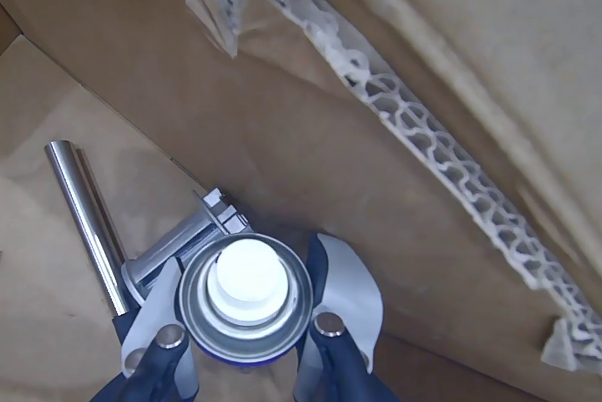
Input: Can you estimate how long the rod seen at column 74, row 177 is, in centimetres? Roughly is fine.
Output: 10cm.
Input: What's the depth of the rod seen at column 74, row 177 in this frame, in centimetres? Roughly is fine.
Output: 16cm.
